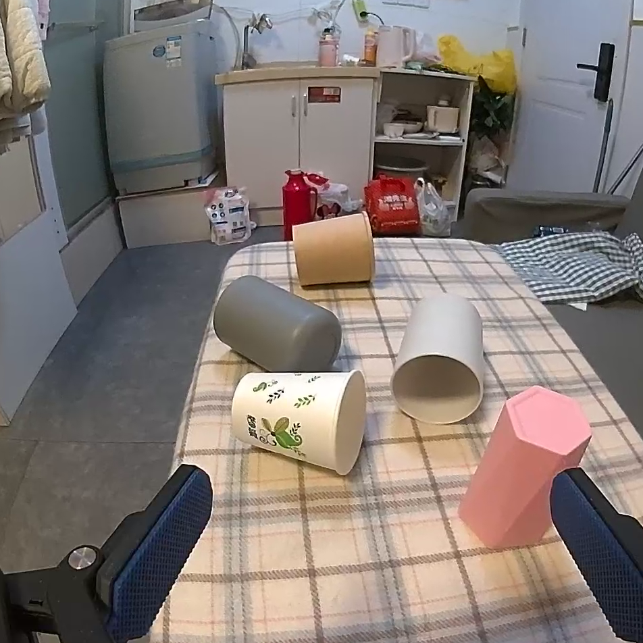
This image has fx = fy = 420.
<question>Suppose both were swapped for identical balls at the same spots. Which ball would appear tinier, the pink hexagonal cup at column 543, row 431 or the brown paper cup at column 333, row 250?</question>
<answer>The brown paper cup.</answer>
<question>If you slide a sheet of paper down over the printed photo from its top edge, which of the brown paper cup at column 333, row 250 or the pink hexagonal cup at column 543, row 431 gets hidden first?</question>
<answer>The brown paper cup.</answer>
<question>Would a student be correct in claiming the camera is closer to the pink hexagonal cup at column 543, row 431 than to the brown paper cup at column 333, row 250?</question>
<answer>Yes.</answer>
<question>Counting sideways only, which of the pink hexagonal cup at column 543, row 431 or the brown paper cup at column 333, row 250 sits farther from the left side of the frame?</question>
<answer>The pink hexagonal cup.</answer>
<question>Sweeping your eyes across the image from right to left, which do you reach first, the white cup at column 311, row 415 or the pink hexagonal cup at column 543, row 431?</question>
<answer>The pink hexagonal cup.</answer>
